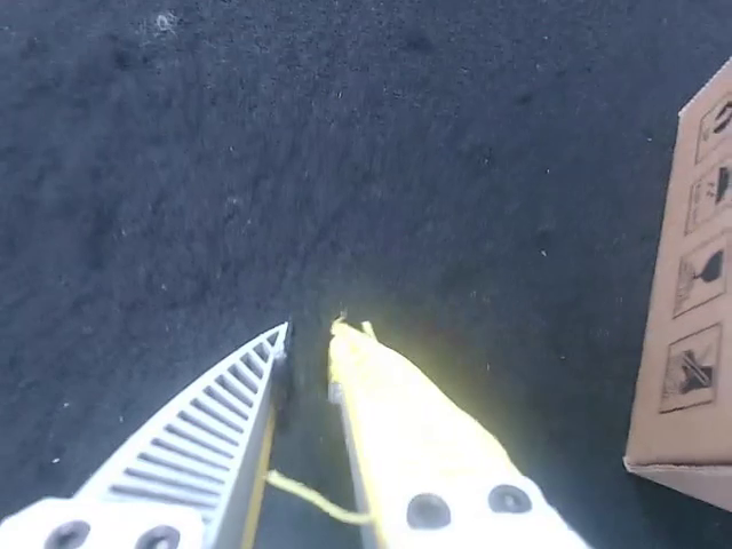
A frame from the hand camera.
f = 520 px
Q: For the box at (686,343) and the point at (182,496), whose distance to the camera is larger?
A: box at (686,343)
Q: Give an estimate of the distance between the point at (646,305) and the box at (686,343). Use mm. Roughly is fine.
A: 36
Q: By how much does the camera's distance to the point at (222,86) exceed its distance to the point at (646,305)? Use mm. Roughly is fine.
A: 32
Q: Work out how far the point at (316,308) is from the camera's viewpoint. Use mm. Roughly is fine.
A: 177
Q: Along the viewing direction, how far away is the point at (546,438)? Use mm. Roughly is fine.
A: 162
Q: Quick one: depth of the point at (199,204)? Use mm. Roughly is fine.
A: 192
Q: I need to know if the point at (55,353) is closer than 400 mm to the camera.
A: Yes
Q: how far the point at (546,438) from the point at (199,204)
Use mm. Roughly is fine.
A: 143
